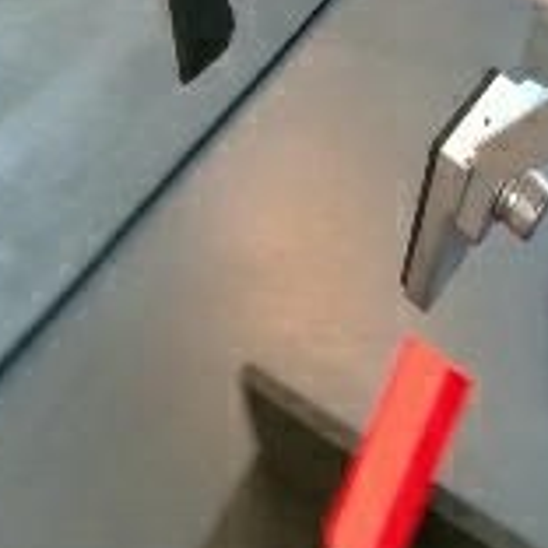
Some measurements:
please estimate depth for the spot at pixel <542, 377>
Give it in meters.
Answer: Approximately 0.250 meters.
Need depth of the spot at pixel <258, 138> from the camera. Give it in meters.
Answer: Approximately 0.381 meters.
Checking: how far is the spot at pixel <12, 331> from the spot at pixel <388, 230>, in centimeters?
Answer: Approximately 21.5 centimeters.
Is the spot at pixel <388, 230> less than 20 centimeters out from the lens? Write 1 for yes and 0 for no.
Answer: 0
